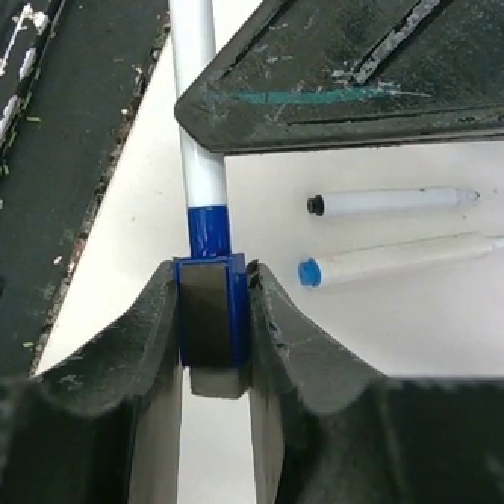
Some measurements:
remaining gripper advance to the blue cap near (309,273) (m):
0.058
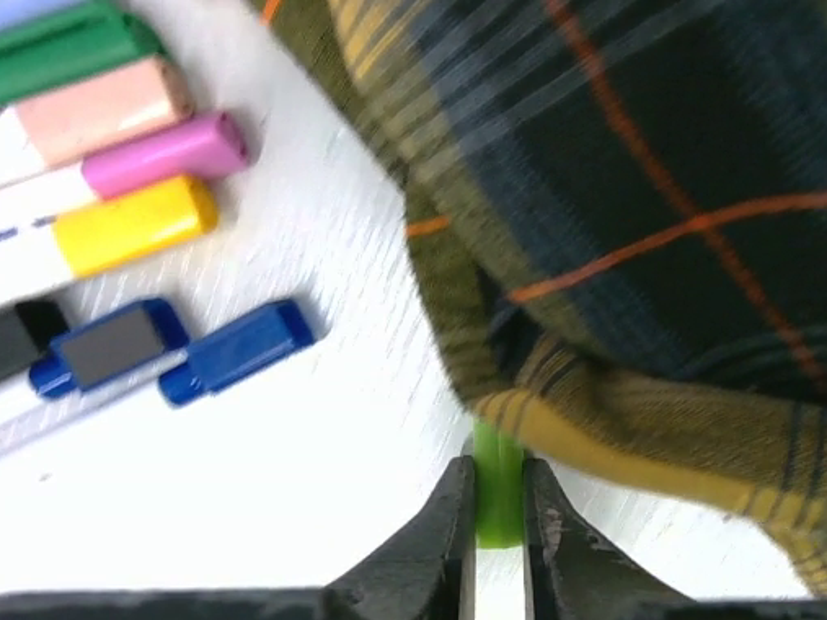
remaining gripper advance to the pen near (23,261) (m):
0.023
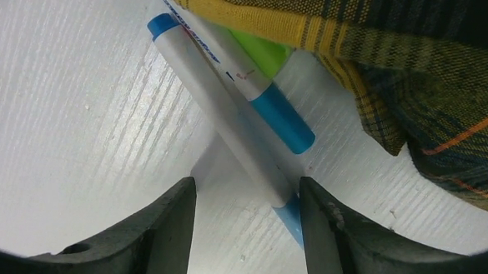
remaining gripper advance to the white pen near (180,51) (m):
0.026
